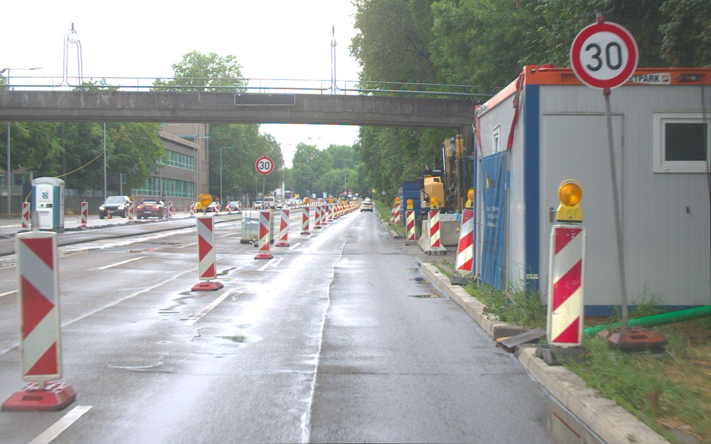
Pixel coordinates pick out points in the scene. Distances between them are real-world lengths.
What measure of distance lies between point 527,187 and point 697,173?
2.11 m

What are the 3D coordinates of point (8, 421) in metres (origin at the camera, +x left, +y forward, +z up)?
(2.33, 8.58, -1.37)

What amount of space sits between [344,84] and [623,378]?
152ft

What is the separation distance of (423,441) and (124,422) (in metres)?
2.23

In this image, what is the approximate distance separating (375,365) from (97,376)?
255 centimetres

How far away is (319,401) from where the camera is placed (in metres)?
9.63

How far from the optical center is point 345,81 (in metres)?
52.2

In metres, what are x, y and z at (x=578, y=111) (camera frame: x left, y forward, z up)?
(-2.52, 14.22, 1.18)

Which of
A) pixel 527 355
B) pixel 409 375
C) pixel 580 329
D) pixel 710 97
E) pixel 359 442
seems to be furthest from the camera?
pixel 710 97

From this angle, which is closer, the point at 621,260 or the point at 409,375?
the point at 409,375

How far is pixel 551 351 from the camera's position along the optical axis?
11.1 metres

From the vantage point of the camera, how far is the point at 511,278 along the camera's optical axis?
637 inches

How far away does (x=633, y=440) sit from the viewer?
7.54 metres

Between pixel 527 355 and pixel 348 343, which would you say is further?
pixel 348 343

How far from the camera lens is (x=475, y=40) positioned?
36.4 m

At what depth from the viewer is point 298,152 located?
135ft

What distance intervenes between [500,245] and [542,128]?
3.64 m

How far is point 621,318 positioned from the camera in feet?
46.6

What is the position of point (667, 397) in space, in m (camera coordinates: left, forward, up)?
(-2.18, 8.79, -1.24)

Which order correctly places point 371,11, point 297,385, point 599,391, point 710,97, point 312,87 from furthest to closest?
1. point 371,11
2. point 312,87
3. point 710,97
4. point 297,385
5. point 599,391

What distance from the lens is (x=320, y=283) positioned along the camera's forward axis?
23.0 metres

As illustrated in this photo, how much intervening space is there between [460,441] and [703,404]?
157 centimetres

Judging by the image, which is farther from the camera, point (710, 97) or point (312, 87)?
point (312, 87)
